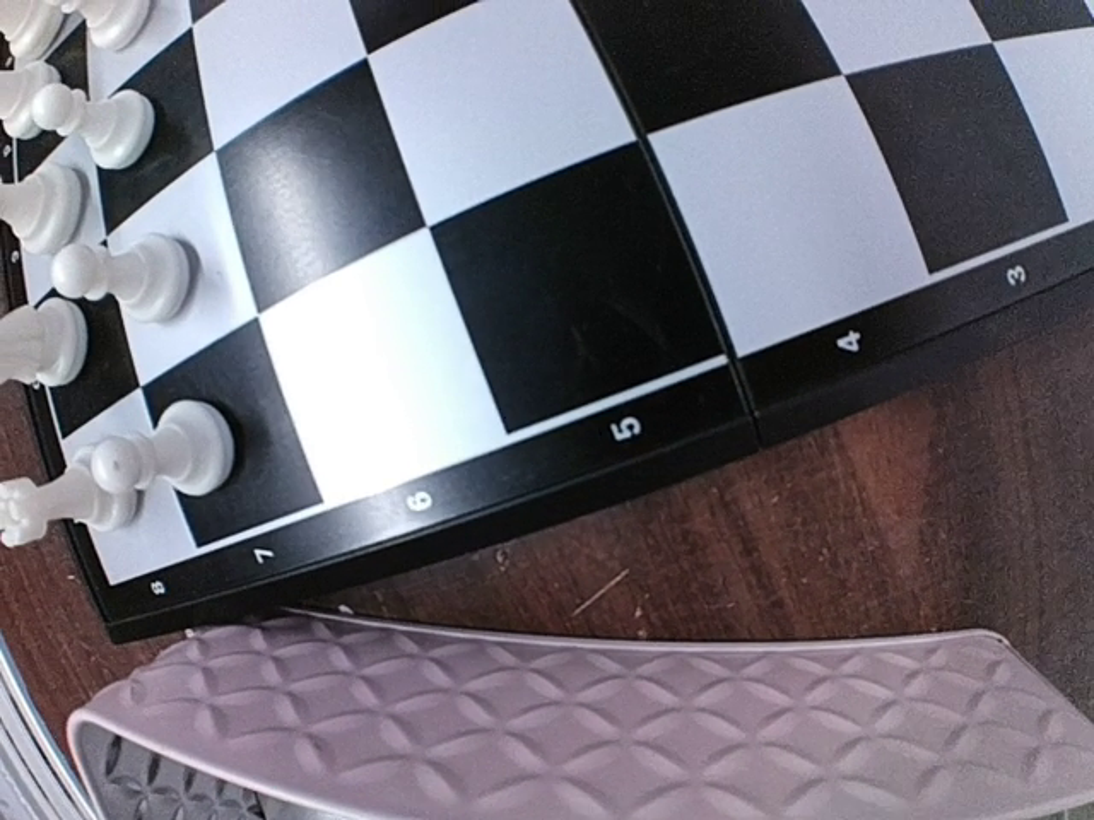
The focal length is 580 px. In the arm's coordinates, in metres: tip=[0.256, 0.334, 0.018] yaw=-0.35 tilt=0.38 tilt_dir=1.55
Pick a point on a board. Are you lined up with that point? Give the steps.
Board: pixel (544, 257)
Going straight down, the gripper lands at: (565, 716)
Gap right in the picture ≈ -0.001 m
Gap up in the picture ≈ 0.075 m
Picture right, in the arm's axes = (cos(yaw), sin(yaw)) = (cos(-0.35), sin(-0.35)) = (0.939, -0.343)
Picture up, in the arm's axes = (-sin(yaw), cos(yaw)) = (0.343, 0.939)
Move = gap right × picture right + gap up × picture up = -0.001 × (0.939, -0.343) + 0.075 × (0.343, 0.939) = (0.025, 0.071) m
Target = tip + move = (0.256, 0.334) + (0.025, 0.071) = (0.281, 0.405) m
Length of the move = √(0.025² + 0.071²) = 0.075 m
Lined up (within 0.02 m)? 0.075 ≥ 0.02, so no
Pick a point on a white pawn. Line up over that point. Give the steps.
White pawn: pixel (115, 127)
Going straight down, the gripper lands at: (565, 716)
Gap right in the picture ≈ -0.079 m
Gap up in the picture ≈ 0.108 m
Picture right, in the arm's axes = (cos(yaw), sin(yaw)) = (cos(-0.35), sin(-0.35)) = (0.939, -0.343)
Picture up, in the arm's axes = (-sin(yaw), cos(yaw)) = (0.343, 0.939)
Move = gap right × picture right + gap up × picture up = -0.079 × (0.939, -0.343) + 0.108 × (0.343, 0.939) = (-0.037, 0.129) m
Target = tip + move = (0.256, 0.334) + (-0.037, 0.129) = (0.219, 0.463) m
Length of the move = √((-0.037)² + 0.129²) = 0.134 m
Lined up already (within 0.02 m)? 0.134 ≥ 0.02, so no
